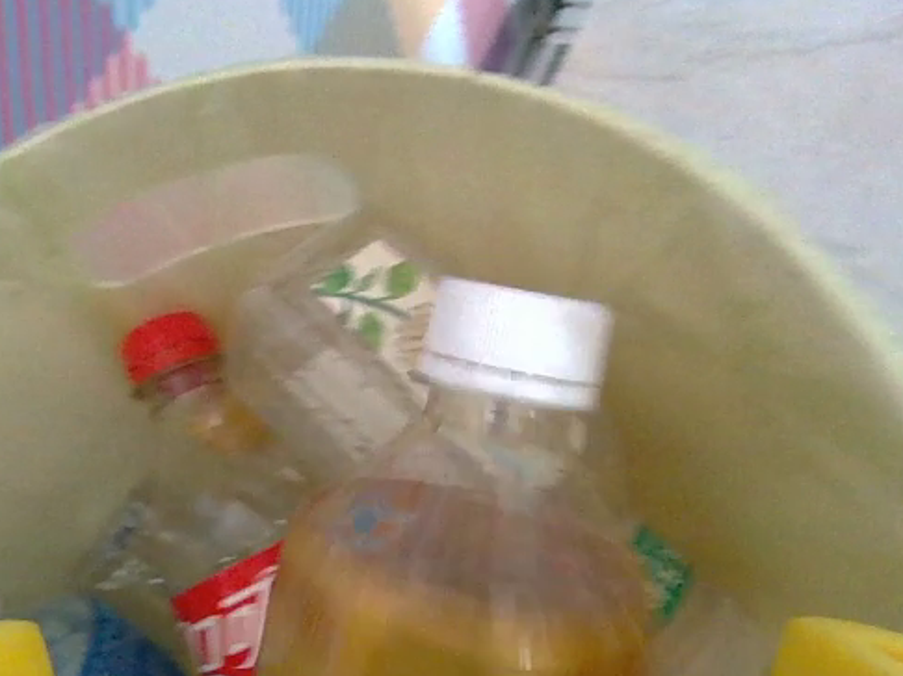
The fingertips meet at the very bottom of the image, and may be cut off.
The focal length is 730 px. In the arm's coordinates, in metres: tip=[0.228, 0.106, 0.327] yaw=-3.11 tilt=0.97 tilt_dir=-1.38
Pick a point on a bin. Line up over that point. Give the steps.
Bin: pixel (786, 402)
Where the gripper would land: (421, 666)
Gap right in the picture ≈ 0.064 m
Gap up in the picture ≈ 0.048 m
Picture right, in the arm's axes = (cos(yaw), sin(yaw)) = (cos(-3.11), sin(-3.11)) = (-1.000, -0.032)
Picture up, in the arm's axes = (-sin(yaw), cos(yaw)) = (0.032, -1.000)
Move = gap right × picture right + gap up × picture up = 0.064 × (-1.000, -0.032) + 0.048 × (0.032, -1.000) = (-0.062, -0.050) m
New position = tip + move = (0.228, 0.106) + (-0.062, -0.050) = (0.166, 0.056) m
Distance to move = √((-0.062)² + (-0.050)²) = 0.080 m
Lined up before moving (within 0.02 m)? 0.080 ≥ 0.02, so no
